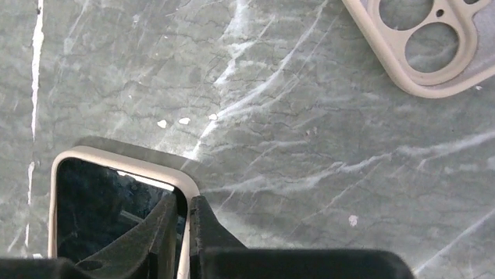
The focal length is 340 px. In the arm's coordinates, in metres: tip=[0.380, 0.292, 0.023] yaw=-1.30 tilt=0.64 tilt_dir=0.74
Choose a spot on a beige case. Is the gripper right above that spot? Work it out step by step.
Beige case: at (485, 20)
Spot straight below the gripper: (194, 191)
Gap right in the picture: about 0.100 m
Gap up in the picture: about 0.073 m
Picture right, in the arm's axes = (cos(yaw), sin(yaw)) = (cos(-1.30), sin(-1.30)) = (0.267, -0.964)
Picture up, in the arm's axes = (-sin(yaw), cos(yaw)) = (0.964, 0.267)
Move = gap right * picture right + gap up * picture up = 0.100 * (0.267, -0.964) + 0.073 * (0.964, 0.267) = (0.097, -0.077) m
Target = tip + move = (0.380, 0.292) + (0.097, -0.077) = (0.477, 0.215) m
Length of the move = sqrt(0.097^2 + (-0.077)^2) = 0.124 m
Lined up (within 0.02 m)? 0.124 >= 0.02, so no
